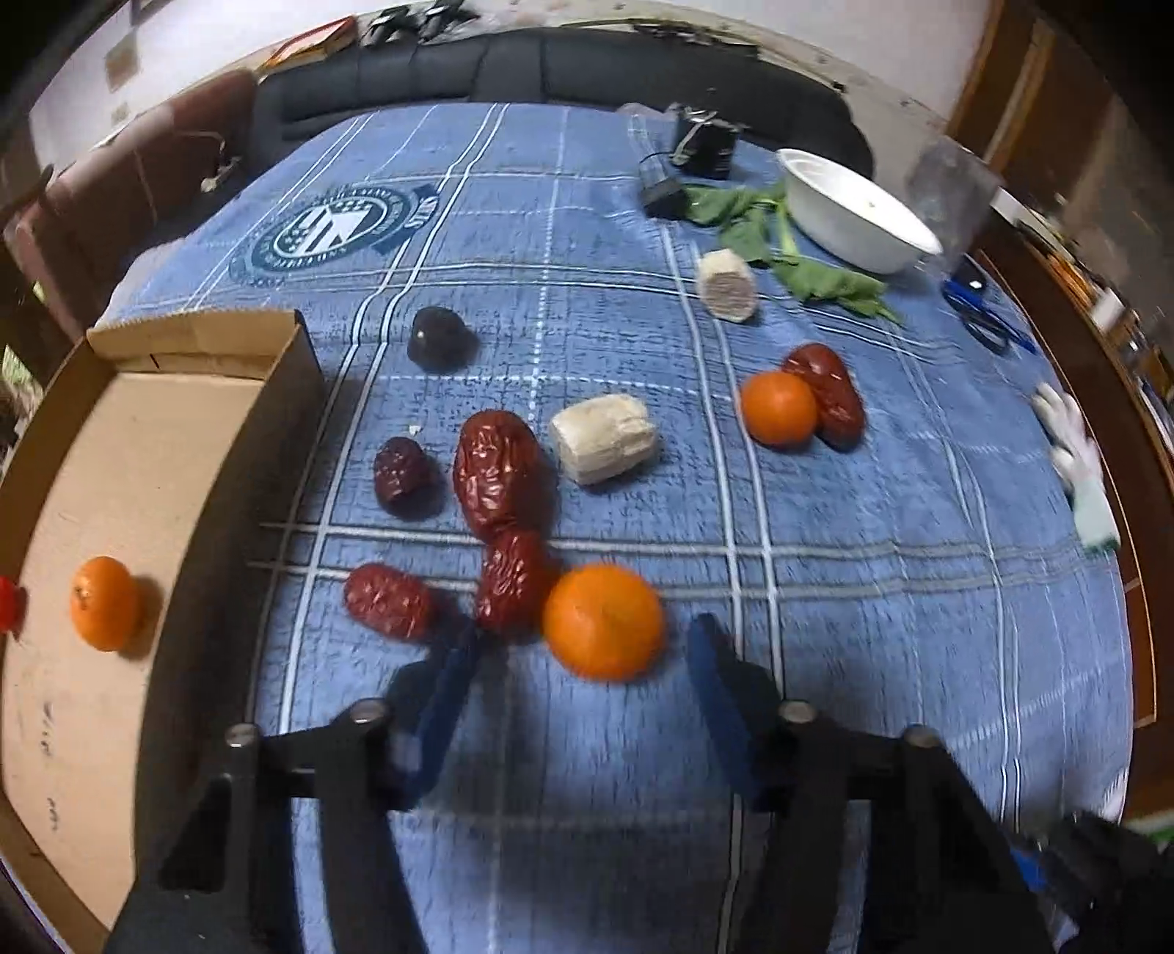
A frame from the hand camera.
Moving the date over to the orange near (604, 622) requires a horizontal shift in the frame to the left.
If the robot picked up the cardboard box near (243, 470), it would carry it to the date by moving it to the right in the frame.
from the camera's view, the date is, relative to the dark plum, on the right.
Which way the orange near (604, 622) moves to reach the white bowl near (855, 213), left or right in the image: right.
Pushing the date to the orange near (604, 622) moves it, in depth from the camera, closer
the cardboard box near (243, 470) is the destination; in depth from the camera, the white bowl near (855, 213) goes closer
